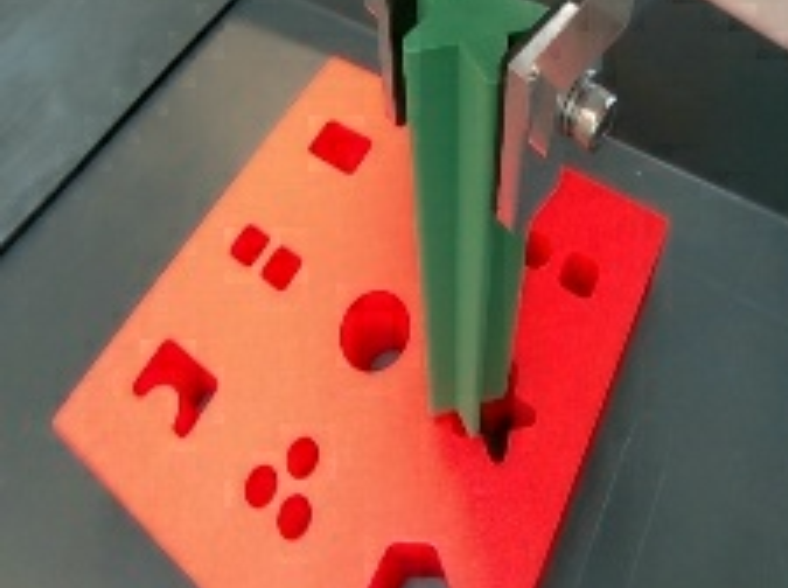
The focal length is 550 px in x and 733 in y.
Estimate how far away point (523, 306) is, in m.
0.273
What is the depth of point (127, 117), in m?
0.444
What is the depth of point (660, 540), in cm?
26.5
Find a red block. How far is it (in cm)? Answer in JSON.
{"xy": [264, 414], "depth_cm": 26.0}
